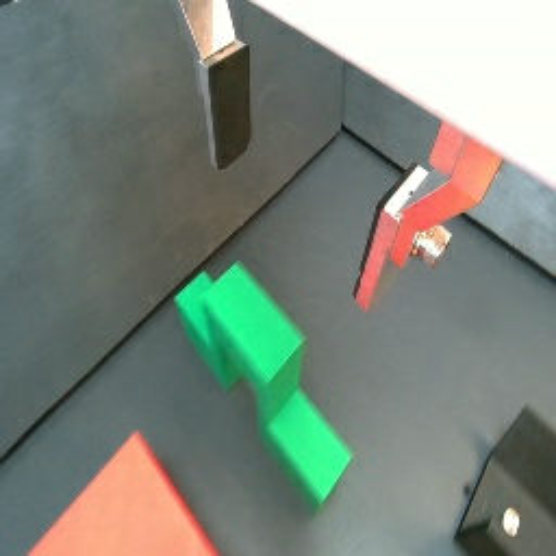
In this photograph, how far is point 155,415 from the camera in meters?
0.28

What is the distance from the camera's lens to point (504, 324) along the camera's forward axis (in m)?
0.32

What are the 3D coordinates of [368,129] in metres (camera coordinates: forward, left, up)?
(0.434, -0.124, 0.145)

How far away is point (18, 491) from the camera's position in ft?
0.83

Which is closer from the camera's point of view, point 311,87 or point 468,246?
point 468,246

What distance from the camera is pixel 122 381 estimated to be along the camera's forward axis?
0.29 meters

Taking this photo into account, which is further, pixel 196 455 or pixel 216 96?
pixel 196 455

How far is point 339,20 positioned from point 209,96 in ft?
0.30

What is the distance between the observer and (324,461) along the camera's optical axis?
0.22 m

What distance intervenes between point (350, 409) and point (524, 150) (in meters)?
0.25

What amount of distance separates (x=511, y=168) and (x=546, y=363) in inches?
5.81

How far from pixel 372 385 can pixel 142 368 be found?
20.2 cm

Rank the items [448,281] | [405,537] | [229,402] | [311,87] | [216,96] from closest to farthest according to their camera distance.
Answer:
[216,96] → [405,537] → [229,402] → [448,281] → [311,87]

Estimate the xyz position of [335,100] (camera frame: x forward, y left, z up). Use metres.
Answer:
(0.433, -0.082, 0.172)

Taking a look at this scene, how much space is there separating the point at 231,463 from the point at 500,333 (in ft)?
0.86

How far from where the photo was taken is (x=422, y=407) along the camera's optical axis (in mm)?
286

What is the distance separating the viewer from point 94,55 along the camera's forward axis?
282mm

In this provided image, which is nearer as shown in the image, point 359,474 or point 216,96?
point 216,96

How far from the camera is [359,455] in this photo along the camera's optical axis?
0.27 m

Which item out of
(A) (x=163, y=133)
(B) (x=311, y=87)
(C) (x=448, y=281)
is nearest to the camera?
(A) (x=163, y=133)

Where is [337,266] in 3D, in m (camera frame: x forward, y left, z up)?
(0.352, -0.068, 0.011)

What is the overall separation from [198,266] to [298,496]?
0.19 metres

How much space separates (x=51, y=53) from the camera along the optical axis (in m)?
0.27
